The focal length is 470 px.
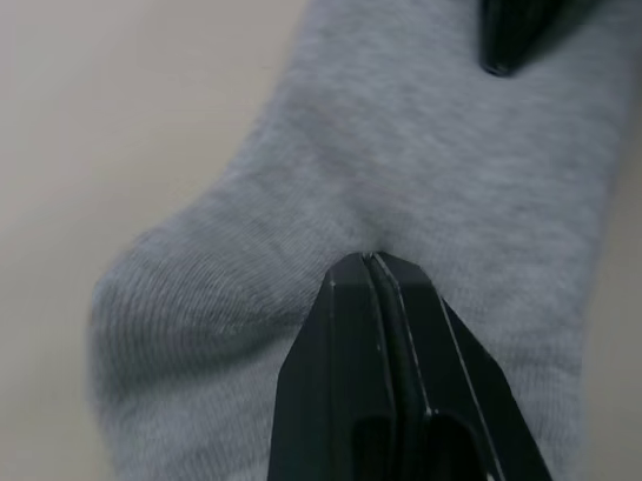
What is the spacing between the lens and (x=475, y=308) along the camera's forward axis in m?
0.09

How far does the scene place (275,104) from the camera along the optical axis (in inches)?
3.95

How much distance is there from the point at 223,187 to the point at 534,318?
6.5 cm

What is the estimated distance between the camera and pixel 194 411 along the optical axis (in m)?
0.08

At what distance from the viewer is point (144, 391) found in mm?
77

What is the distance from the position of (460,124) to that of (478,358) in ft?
0.18

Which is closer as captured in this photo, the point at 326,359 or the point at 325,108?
the point at 326,359

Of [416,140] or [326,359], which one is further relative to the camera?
[416,140]

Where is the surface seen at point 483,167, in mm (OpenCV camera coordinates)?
(34, -15, 97)

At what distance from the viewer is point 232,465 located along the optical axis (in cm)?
7.3

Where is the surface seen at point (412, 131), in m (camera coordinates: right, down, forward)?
(0.020, -0.024, 0.100)

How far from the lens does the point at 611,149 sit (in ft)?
0.32

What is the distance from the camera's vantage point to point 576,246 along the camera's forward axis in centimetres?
9.1

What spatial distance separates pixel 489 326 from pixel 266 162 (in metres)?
0.05

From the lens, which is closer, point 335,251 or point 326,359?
point 326,359

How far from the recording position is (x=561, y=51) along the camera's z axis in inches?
4.15

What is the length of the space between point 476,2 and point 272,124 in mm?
57

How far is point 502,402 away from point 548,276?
0.04 meters

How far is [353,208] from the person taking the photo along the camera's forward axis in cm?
9.4

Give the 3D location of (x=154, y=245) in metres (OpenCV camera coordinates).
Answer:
(-0.031, 0.001, 0.087)

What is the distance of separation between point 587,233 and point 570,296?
0.56 inches
